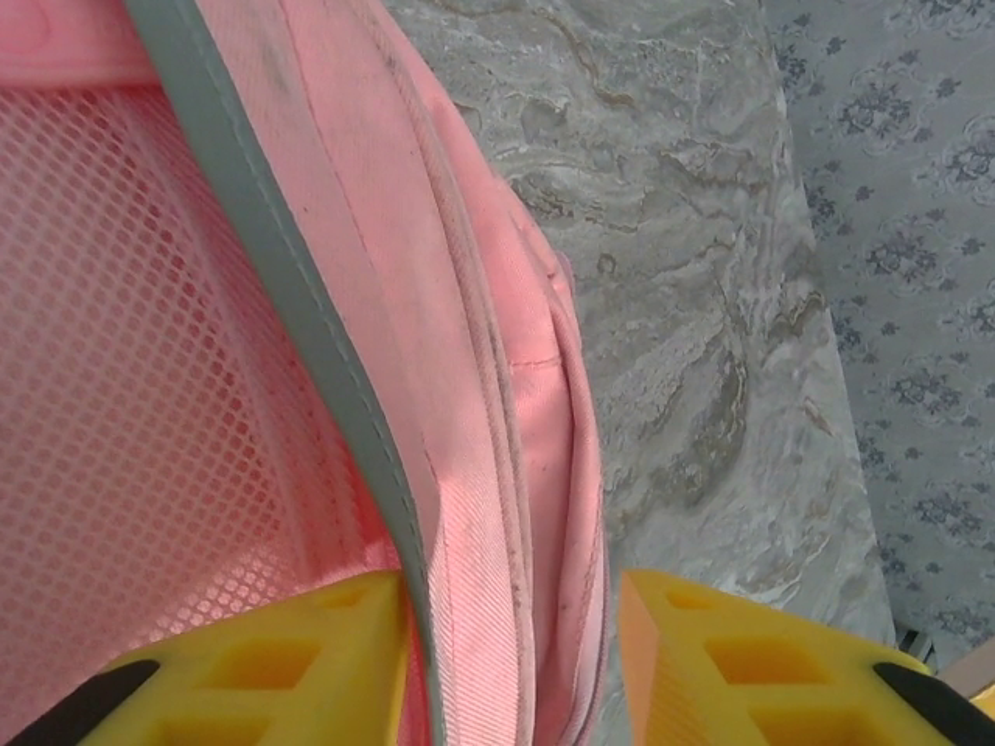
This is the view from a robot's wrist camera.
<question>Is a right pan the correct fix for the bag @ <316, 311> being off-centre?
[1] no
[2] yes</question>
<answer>[1]</answer>
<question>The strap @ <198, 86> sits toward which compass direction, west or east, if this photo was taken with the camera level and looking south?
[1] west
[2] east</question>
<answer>[2]</answer>
